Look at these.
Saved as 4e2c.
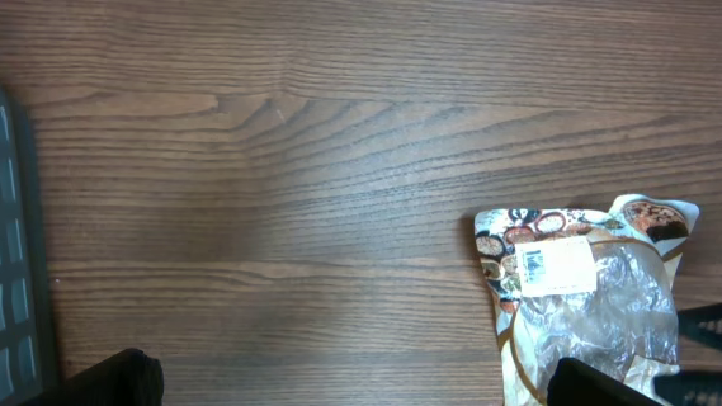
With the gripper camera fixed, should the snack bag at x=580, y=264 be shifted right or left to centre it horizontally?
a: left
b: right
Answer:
a
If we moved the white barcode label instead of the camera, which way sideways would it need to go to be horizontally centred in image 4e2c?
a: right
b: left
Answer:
b
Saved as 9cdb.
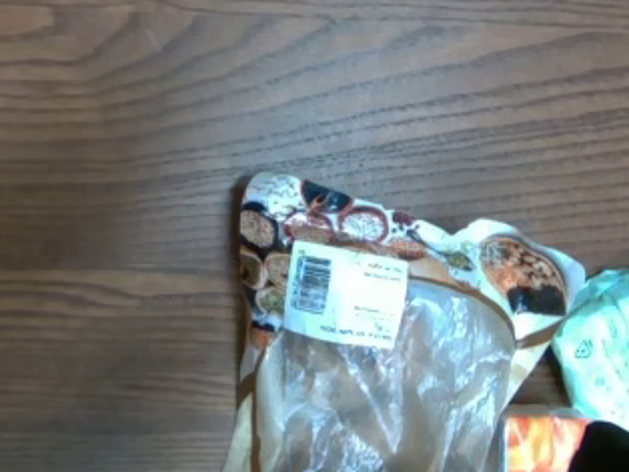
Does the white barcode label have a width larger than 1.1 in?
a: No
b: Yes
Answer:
b
